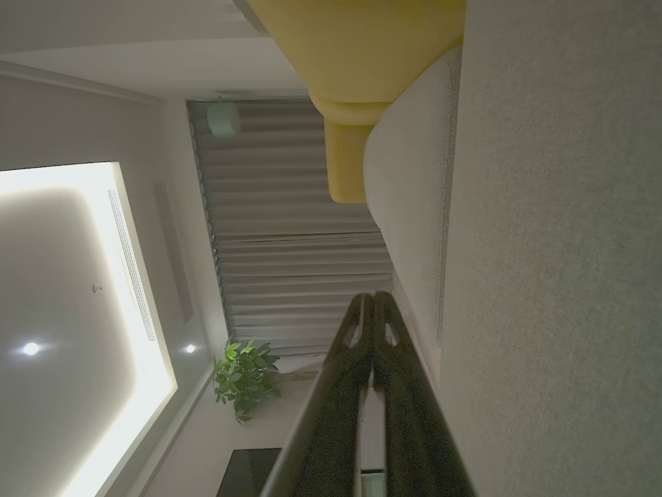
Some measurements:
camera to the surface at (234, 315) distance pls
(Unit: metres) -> 4.231m
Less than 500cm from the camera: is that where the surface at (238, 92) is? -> Yes
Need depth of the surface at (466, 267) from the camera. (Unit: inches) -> 12.0in
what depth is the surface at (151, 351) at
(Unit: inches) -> 126.8in
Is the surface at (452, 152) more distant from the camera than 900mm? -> No
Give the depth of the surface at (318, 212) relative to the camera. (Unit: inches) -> 151.0in
